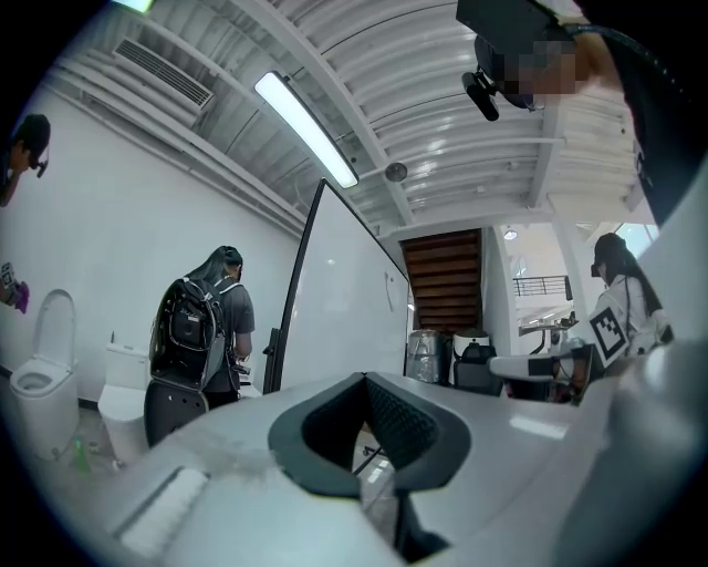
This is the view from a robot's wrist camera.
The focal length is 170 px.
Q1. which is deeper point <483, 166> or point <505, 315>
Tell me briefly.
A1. Point <505, 315>, by depth.

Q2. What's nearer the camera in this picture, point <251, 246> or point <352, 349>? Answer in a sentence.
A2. The nearer one is point <352, 349>.

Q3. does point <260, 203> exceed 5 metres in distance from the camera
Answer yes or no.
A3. no

